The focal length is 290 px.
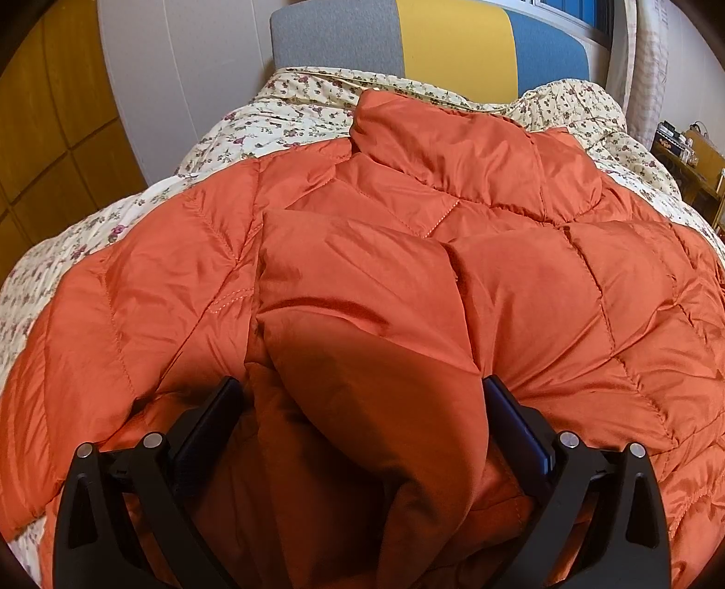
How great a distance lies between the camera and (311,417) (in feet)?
0.276

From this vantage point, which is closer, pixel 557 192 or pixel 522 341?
pixel 522 341

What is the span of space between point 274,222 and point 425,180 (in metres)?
0.100

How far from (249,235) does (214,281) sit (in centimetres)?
3.3

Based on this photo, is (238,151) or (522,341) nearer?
(522,341)

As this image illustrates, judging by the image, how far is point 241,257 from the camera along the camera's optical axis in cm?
13.5

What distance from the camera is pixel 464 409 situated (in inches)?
2.98

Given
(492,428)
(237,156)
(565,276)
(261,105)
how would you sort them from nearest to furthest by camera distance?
(492,428) → (565,276) → (237,156) → (261,105)

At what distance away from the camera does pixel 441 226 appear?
0.145m

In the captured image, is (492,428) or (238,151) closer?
(492,428)

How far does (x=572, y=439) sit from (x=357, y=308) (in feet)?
0.266

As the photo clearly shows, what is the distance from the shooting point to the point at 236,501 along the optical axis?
0.224 ft

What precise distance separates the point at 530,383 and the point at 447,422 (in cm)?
4.7

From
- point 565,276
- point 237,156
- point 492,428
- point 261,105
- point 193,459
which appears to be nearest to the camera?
point 193,459

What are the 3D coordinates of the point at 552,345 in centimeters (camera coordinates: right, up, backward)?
(7.7, -2.0, -9.6)

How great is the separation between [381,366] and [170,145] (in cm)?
157.6

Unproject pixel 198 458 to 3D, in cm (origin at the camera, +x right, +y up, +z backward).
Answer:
(-5.0, -4.9, -6.5)

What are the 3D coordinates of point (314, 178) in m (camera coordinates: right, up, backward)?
(-0.030, 0.074, -0.170)

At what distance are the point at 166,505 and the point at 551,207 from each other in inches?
8.70

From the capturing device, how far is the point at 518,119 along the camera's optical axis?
649 millimetres

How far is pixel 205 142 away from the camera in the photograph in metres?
0.508

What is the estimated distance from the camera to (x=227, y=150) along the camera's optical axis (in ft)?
1.314

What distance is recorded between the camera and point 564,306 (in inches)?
3.99
